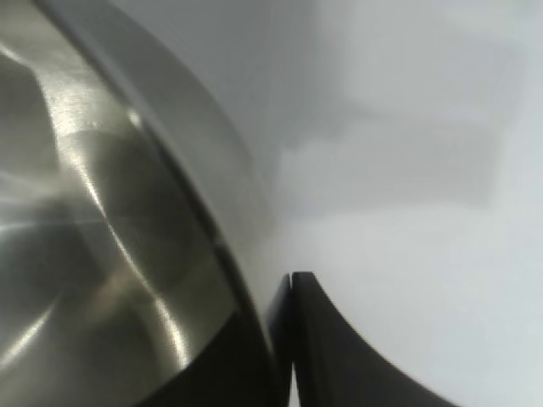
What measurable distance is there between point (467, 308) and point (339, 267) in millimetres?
54

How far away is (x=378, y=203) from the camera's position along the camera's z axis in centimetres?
18.1

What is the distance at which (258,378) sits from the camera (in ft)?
0.231

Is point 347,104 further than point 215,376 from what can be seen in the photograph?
Yes

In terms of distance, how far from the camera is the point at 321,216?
19.0 cm

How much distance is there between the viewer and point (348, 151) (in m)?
0.180

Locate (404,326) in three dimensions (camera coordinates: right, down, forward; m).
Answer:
(0.057, 0.058, 0.192)

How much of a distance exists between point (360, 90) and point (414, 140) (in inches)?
1.14

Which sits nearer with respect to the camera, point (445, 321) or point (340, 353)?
point (340, 353)

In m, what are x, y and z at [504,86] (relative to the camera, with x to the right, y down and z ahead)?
(0.081, -0.038, 0.154)

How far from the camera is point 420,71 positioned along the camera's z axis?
164 mm

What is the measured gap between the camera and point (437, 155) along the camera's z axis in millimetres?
169

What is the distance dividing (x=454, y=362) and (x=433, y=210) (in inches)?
2.66

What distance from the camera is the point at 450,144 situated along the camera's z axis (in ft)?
0.546

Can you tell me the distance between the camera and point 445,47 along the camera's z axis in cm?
15.9

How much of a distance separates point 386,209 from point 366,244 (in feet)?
0.060

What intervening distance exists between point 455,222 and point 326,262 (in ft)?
0.185

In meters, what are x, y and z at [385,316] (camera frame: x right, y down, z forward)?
(0.049, 0.055, 0.194)

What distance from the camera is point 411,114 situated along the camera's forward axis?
0.553ft

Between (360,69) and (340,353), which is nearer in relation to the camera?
(340,353)
